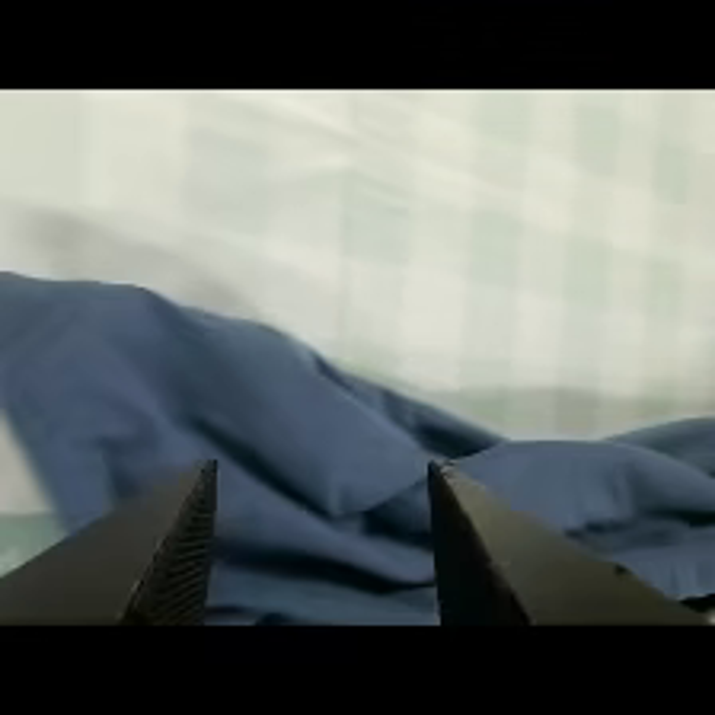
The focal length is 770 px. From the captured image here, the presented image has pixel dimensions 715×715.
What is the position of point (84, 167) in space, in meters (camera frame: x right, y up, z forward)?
(-0.090, 0.073, 0.277)

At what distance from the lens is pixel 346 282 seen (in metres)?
0.34

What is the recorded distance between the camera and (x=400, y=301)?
0.36m

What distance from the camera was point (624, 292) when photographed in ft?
1.50

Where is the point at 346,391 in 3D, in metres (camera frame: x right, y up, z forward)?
(0.006, -0.009, 0.342)

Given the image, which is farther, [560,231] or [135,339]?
[560,231]

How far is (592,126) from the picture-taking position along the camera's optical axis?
1.426 feet

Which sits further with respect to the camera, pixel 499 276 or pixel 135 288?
pixel 499 276

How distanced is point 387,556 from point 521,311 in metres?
0.15

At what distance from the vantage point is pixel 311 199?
1.086 ft

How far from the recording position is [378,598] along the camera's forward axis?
34.7cm

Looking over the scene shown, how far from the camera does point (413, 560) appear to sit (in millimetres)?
354

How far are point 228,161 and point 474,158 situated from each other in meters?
0.14

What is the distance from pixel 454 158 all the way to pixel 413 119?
3.1cm

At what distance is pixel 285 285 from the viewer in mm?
326

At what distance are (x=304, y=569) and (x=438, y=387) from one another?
112 millimetres

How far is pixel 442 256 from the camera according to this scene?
1.232ft

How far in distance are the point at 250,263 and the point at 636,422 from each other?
281 millimetres

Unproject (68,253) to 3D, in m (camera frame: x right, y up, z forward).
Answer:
(-0.095, 0.042, 0.276)

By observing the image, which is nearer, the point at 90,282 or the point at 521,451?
the point at 90,282

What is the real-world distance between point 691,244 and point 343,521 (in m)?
0.31
